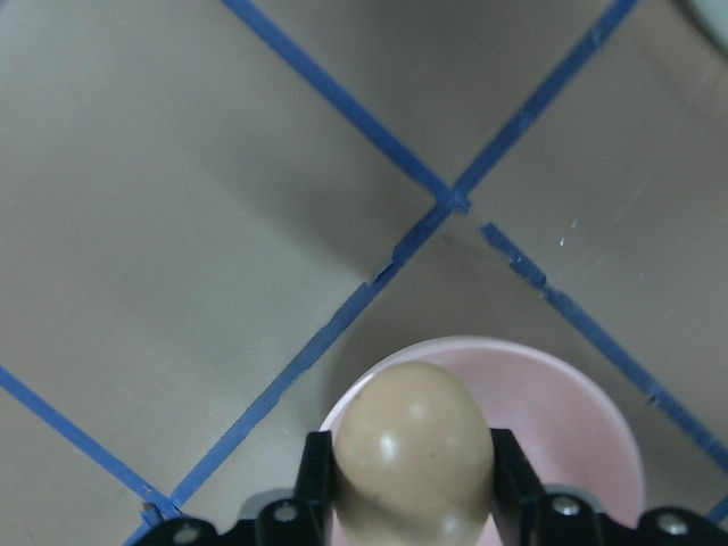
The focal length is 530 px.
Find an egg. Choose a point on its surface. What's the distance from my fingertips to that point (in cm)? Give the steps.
Where the fingertips would meet: at (407, 463), depth ≈ 16.0 cm
Egg: at (413, 446), depth ≈ 13.3 cm
Forward = object depth - fingertip depth = 13.3 - 16.0 = -2.7 cm
Right of the fingertips ≈ -0.1 cm
Down from the fingertips ≈ -1.4 cm
Distance = √(forward² + right² + down²) = √((-2.7)² + (-0.1)² + (-1.4)²) = 3.0 cm
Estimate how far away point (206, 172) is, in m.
0.28
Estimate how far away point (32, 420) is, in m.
0.29
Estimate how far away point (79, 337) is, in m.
0.29
